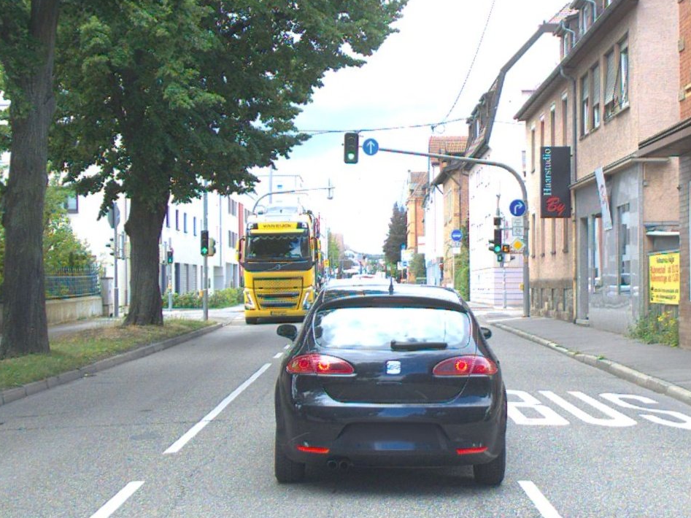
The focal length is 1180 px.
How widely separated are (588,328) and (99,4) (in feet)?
53.1

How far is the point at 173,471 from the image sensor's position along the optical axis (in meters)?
9.50

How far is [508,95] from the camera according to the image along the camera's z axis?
57.3 metres

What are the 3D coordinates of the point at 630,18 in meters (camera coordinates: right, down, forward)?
(6.71, -5.39, 27.50)

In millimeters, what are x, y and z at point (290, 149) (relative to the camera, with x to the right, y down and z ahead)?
(-1485, -2847, 32142)

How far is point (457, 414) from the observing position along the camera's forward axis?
319 inches

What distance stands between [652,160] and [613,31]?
442 centimetres

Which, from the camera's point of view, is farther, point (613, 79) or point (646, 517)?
point (613, 79)

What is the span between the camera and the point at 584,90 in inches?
1321

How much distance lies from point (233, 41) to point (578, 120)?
10189mm

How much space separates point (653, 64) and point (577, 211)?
815 centimetres

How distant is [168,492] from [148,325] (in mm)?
22889

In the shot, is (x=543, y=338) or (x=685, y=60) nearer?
(x=685, y=60)

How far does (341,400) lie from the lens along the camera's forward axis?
8119 mm

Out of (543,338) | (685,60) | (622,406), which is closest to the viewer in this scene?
(622,406)

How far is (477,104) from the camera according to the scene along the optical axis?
62097mm

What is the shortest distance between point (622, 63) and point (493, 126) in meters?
28.6

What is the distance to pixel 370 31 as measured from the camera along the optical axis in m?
32.0

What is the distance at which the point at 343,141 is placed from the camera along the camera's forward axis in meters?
41.9

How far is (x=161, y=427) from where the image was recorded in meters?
12.6

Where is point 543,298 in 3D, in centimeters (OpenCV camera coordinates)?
(695, 131, 4113)

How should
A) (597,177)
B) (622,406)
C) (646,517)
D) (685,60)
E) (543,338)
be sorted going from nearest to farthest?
(646,517), (622,406), (685,60), (543,338), (597,177)

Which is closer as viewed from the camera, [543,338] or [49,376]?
[49,376]
